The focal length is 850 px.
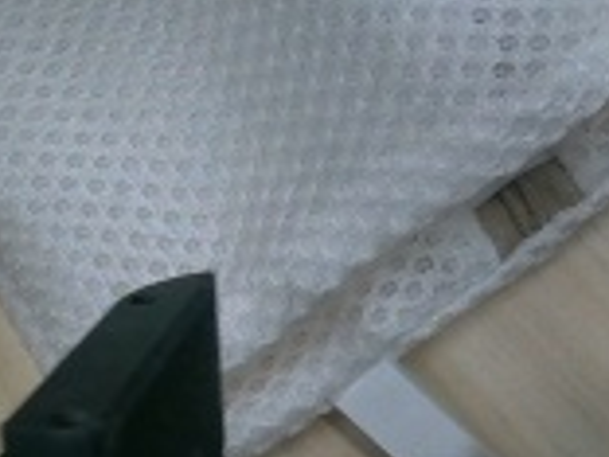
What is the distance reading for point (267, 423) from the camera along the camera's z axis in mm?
128

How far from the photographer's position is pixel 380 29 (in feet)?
0.420

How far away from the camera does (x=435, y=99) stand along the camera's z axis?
0.124 meters

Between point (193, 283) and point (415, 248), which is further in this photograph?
point (415, 248)

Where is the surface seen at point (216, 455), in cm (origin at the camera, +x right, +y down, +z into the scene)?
(-0.9, 2.5, 9.3)

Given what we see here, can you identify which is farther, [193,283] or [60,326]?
[60,326]

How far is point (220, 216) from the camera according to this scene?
5.27 inches

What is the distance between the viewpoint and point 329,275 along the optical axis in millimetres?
124

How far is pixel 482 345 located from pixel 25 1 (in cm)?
9.5

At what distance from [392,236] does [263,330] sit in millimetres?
24

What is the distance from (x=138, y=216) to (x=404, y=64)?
0.047 meters

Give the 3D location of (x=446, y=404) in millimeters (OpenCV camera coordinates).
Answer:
(22, 27, 130)

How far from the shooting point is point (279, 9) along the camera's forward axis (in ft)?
0.445

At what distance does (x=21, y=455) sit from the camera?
0.066m

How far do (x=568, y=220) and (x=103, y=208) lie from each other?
2.84 inches

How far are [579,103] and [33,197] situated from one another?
86 mm

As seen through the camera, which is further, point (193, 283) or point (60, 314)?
point (60, 314)

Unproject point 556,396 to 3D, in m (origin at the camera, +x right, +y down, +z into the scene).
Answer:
(0.039, 0.026, 0.127)

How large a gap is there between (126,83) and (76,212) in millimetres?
23

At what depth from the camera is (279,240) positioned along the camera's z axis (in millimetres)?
128

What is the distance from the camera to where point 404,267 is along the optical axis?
0.416ft
